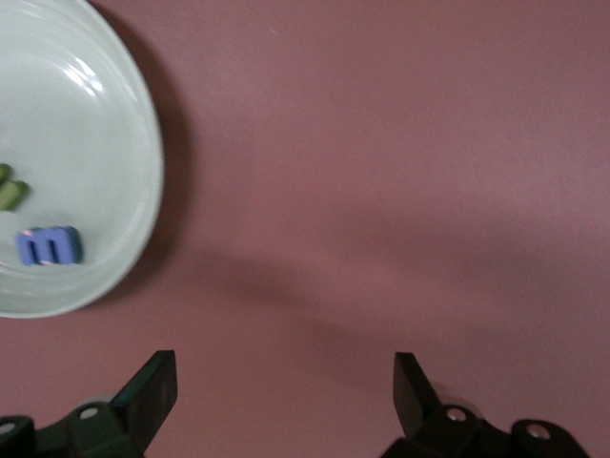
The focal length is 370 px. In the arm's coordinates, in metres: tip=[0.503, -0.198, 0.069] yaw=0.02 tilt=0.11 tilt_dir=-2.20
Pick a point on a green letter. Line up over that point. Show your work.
Green letter: at (9, 190)
Going straight down, the gripper lands at: (300, 308)
Error right in the image ≈ -0.174 m
Error up in the image ≈ 0.081 m
Image right, in the arm's axes = (cos(yaw), sin(yaw)) = (cos(0.02), sin(0.02)) = (1.000, 0.020)
Image up, in the arm's axes = (-sin(yaw), cos(yaw)) = (-0.020, 1.000)
Move = error right × image right + error up × image up = -0.174 × (1.000, 0.020) + 0.081 × (-0.020, 1.000) = (-0.176, 0.078) m
Goal = tip + move = (0.503, -0.198) + (-0.176, 0.078) = (0.327, -0.120) m
Distance to move = √((-0.176)² + 0.078²) = 0.193 m
Lined up before moving (within 0.02 m)? 0.193 ≥ 0.02, so no
